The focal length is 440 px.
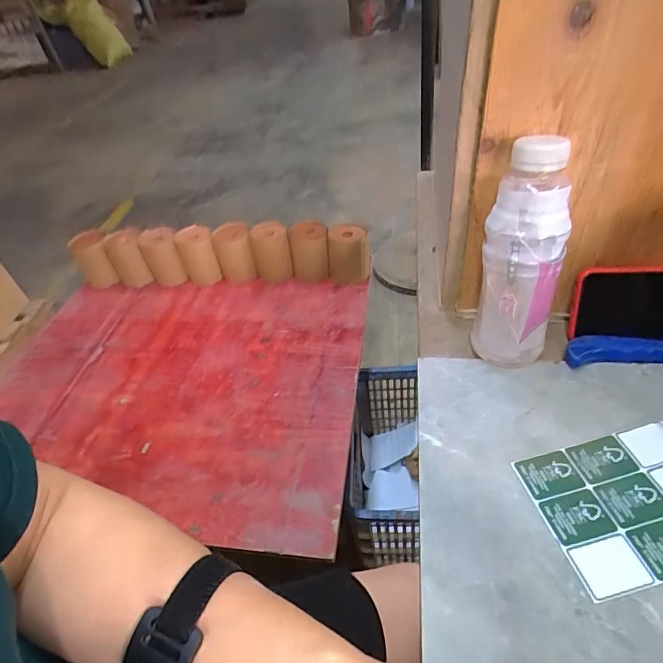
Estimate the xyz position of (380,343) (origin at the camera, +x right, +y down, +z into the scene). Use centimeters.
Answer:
(14.4, 3.7, 130.5)

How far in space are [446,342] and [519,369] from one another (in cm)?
7.9

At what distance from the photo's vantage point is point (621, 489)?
32.7 cm

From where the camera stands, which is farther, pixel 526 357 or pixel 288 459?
pixel 288 459

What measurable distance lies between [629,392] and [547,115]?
0.809ft

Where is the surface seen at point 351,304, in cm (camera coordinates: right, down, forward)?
(4.1, -5.5, 89.8)

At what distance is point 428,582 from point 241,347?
62.1 cm

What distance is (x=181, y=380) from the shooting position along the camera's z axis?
2.614 ft

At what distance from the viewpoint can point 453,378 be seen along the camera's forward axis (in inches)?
16.47

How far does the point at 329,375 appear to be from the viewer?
0.777 metres

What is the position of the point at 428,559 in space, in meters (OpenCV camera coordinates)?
(0.068, 0.158, 0.306)

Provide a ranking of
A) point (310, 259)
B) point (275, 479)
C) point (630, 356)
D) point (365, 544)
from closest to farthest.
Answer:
point (630, 356), point (275, 479), point (365, 544), point (310, 259)

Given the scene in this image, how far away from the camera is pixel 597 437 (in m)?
0.361

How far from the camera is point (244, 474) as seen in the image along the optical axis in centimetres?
65.0

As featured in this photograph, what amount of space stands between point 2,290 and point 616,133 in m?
1.764

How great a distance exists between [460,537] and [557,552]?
0.064 metres

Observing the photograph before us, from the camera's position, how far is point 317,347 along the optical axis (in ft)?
2.732

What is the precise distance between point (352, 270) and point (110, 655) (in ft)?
2.656

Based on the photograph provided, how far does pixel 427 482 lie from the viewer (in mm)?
348

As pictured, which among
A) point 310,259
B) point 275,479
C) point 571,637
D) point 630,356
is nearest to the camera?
point 571,637

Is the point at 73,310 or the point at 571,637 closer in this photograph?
the point at 571,637

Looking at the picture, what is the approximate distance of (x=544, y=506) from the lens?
0.325m

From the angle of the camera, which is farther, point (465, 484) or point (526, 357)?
point (526, 357)
